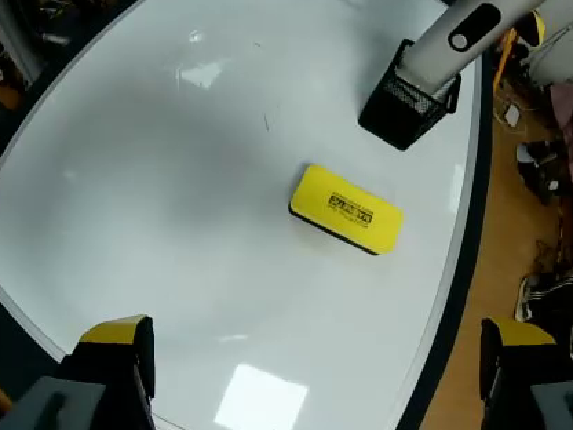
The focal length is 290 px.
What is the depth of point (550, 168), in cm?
145.0
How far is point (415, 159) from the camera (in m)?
0.347
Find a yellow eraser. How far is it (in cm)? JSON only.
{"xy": [327, 200], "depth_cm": 27.3}
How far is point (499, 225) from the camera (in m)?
1.364
